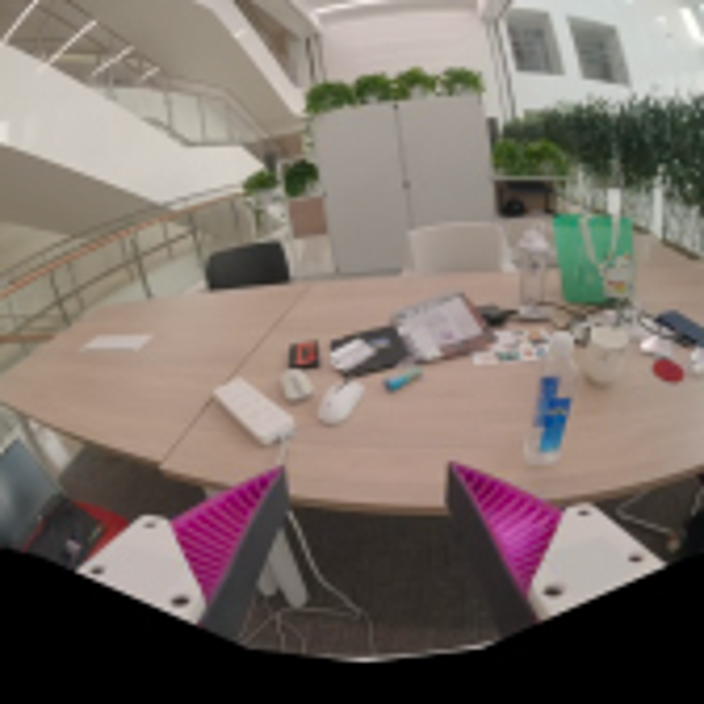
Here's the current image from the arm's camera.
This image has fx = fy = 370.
### Need to know the nearer one: the small blue bottle @ 551,408 or the white cabinet @ 408,178. Answer in JSON.
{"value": "small blue bottle"}

### At what distance from the camera does the long oval wooden table @ 148,375 appear, in centimetres? Answer in JSON.
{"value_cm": 97}

### From the camera's point of view, is the green container @ 580,261 or pixel 454,123 farther away? Answer in JSON.
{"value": "pixel 454,123"}

